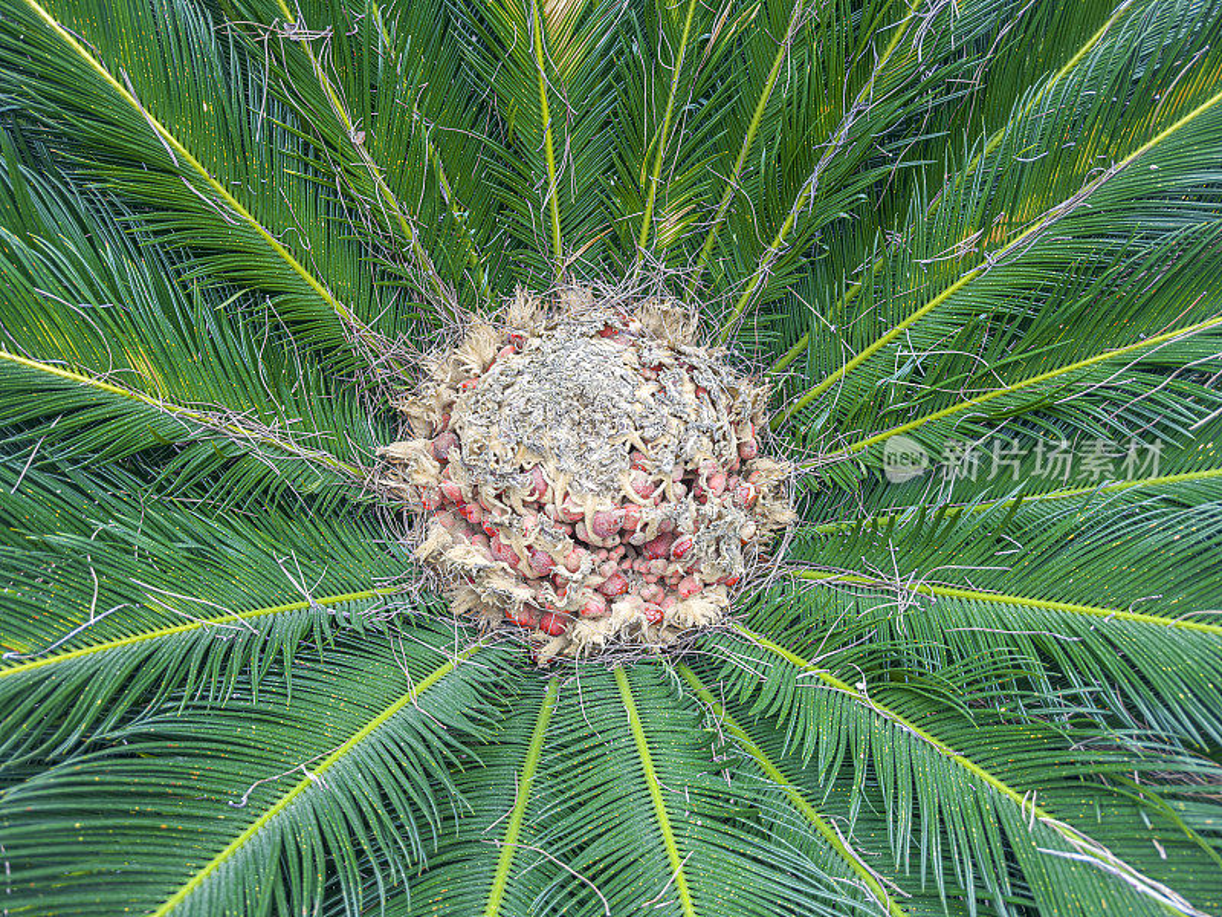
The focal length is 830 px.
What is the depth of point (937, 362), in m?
0.721
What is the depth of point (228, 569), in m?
0.622
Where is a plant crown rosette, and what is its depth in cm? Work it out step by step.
Location: (590, 471)
Edge pixels: (400, 410), (776, 532)
Apparent span = √((776 - 400)² + (532 - 410)²) = 395 px
Physical span ≈ 35.0 cm
Distance from the camera = focal length × physical span / apparent span = 830 × 35.0 / 395 = 73.5 cm
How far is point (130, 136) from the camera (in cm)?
63.9
